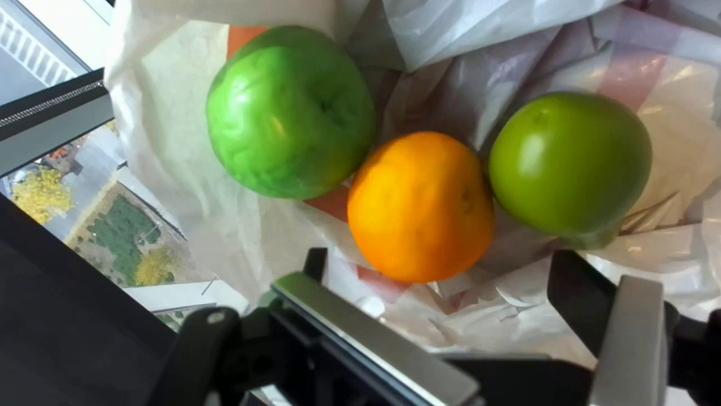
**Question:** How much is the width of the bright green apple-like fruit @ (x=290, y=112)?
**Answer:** That'd be about 66 mm.

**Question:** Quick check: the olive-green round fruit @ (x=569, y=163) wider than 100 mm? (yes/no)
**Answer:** no

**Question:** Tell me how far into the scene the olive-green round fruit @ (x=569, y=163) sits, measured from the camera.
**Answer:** 155 mm from the camera.

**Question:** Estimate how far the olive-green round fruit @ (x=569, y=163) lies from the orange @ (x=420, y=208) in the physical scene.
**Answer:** Approximately 58 mm.

